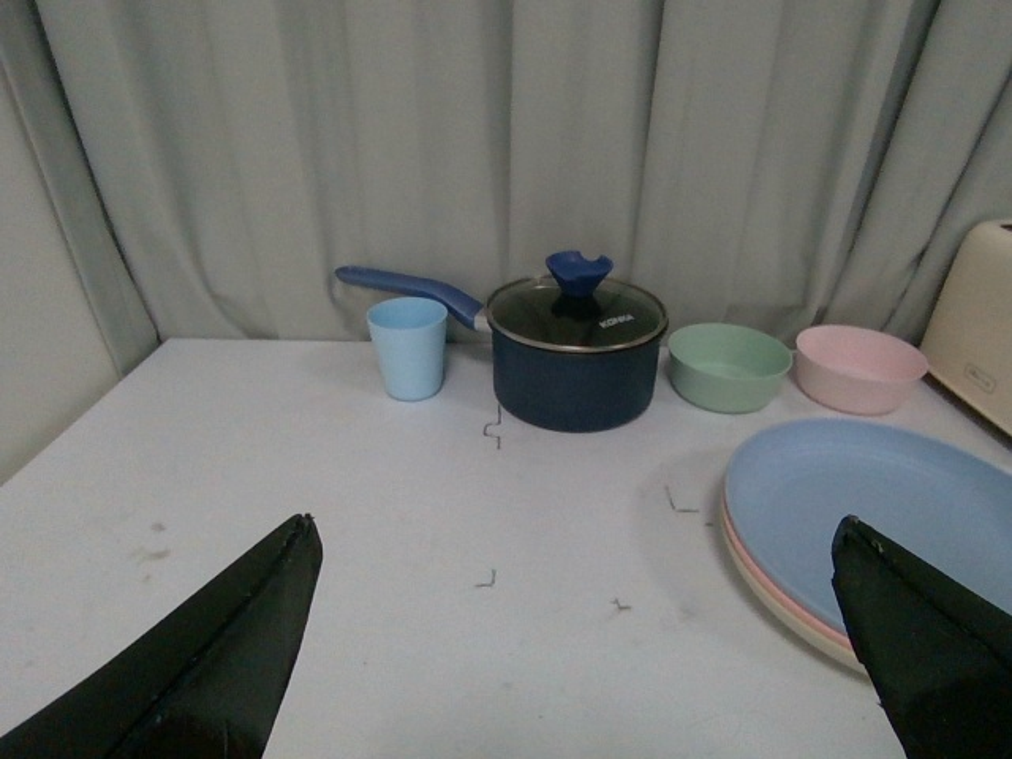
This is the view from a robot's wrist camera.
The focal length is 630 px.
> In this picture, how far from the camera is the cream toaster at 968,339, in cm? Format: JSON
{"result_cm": 60.1}
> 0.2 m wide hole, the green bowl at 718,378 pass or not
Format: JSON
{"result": true}
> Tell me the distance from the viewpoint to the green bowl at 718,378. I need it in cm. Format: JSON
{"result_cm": 58.2}
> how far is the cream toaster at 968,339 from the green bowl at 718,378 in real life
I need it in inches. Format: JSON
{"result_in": 9.9}
